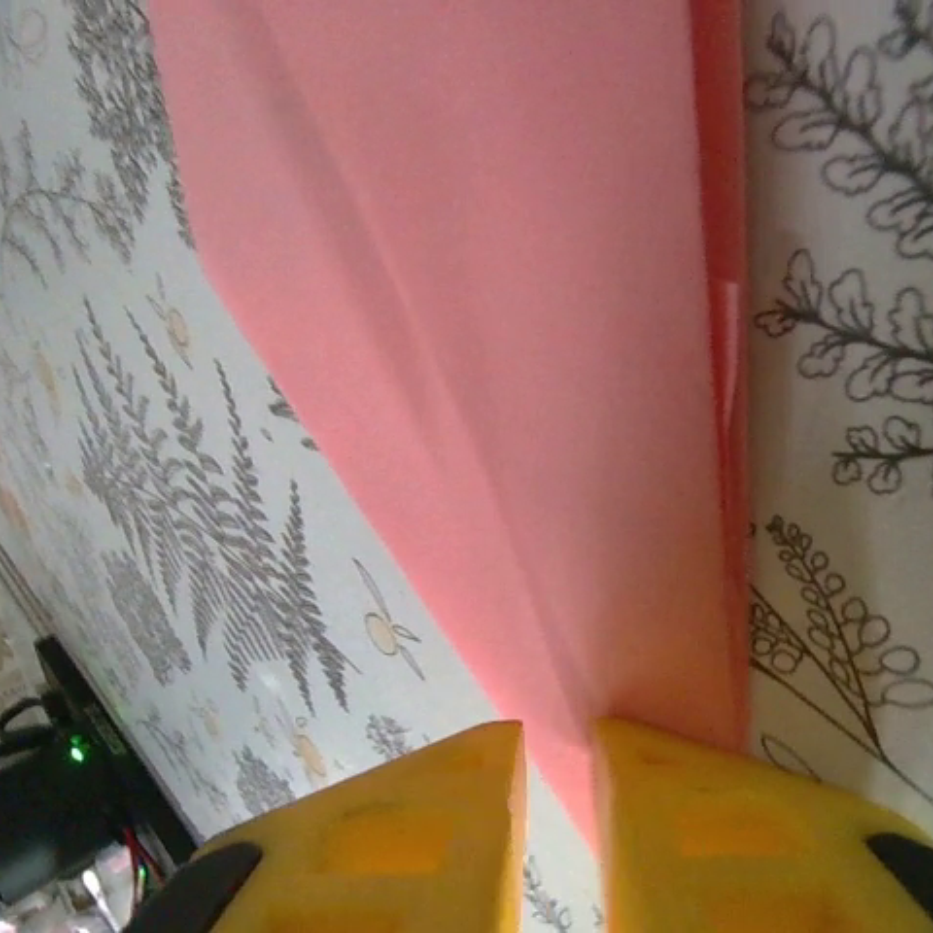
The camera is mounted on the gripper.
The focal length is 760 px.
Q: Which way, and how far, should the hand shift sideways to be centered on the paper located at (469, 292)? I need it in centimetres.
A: Left: 1.0 cm
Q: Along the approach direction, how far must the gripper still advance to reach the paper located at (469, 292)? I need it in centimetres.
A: 1.2 cm
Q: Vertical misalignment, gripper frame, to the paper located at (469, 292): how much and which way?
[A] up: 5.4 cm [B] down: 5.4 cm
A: A
